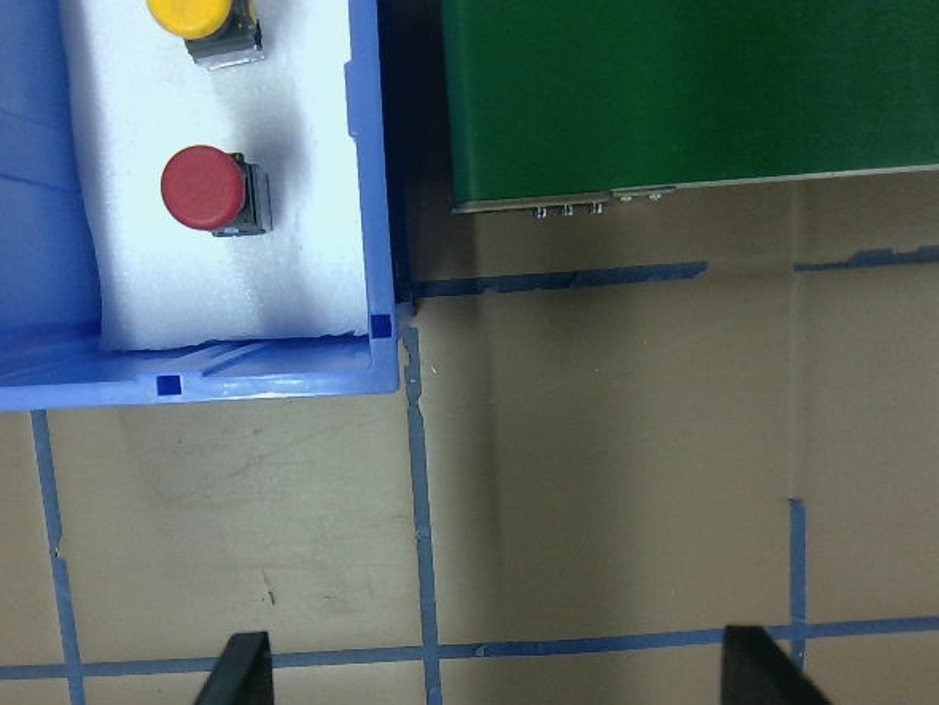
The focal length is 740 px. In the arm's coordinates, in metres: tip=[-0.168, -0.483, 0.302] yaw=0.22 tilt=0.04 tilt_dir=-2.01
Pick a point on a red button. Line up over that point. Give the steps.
Red button: at (201, 179)
Where the gripper would land: (465, 411)
Gap right in the image ~ -0.127 m
Gap up in the image ~ 0.130 m
Image right, in the arm's axes = (cos(yaw), sin(yaw)) = (cos(0.22), sin(0.22)) = (0.976, 0.218)
Image up, in the arm's axes = (-sin(yaw), cos(yaw)) = (-0.218, 0.976)
Move = gap right * image right + gap up * image up = -0.127 * (0.976, 0.218) + 0.130 * (-0.218, 0.976) = (-0.152, 0.099) m
Target = tip + move = (-0.168, -0.483) + (-0.152, 0.099) = (-0.320, -0.384) m
Distance to move = sqrt((-0.152)**2 + 0.099**2) = 0.181 m
Lined up to begin with (within 0.02 m)? 0.181 >= 0.02, so no
